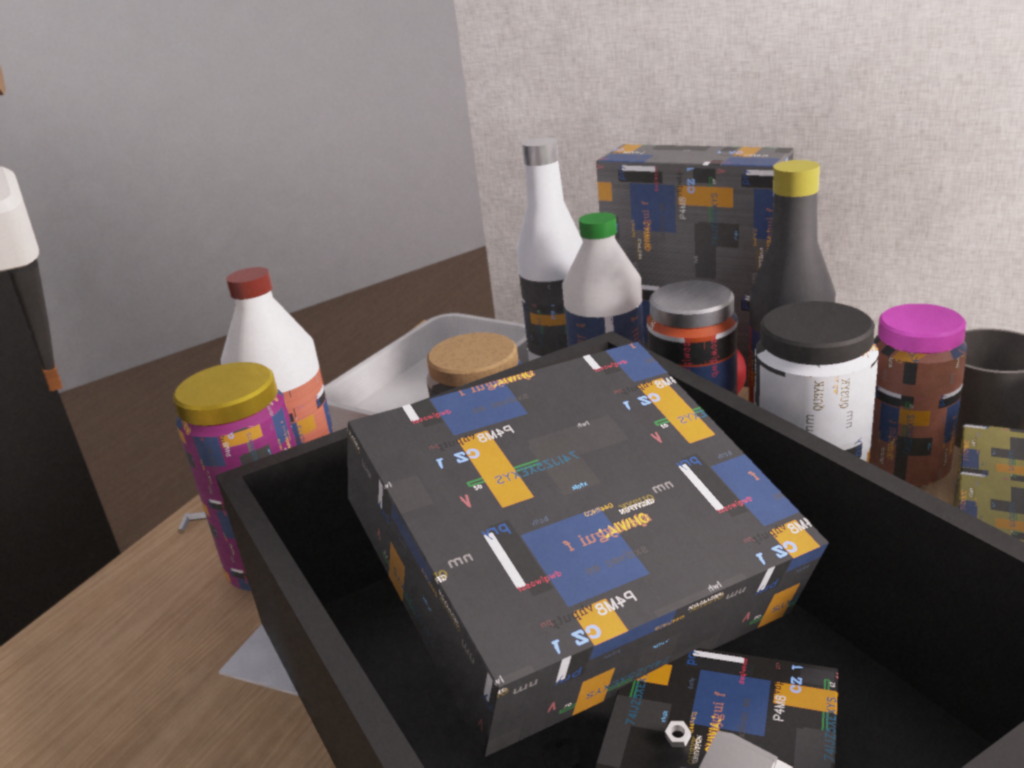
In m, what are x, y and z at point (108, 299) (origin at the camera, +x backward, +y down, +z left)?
(-3.001, -0.278, 1.329)

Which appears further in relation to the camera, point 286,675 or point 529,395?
point 286,675

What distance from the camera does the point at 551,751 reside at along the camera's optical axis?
48.8 centimetres

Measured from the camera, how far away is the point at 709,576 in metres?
0.435

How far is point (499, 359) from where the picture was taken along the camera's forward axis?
0.700 meters

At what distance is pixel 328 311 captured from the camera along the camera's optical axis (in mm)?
3378

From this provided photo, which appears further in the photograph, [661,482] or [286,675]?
[286,675]

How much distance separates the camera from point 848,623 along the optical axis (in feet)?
1.749

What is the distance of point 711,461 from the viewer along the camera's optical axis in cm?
49.4

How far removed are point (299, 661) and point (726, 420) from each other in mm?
291

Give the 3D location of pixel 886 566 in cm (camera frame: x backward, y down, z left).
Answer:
(-49.0, 9.8, -20.2)

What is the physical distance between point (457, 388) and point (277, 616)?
0.196 m

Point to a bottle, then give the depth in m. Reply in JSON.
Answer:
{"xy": [544, 249], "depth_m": 0.794}

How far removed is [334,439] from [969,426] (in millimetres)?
425

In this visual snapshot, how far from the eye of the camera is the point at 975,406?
2.226ft

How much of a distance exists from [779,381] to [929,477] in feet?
0.576

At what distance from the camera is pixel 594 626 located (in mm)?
407

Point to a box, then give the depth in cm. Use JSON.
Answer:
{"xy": [571, 535], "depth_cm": 44.4}

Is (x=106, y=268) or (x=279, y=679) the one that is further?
(x=106, y=268)
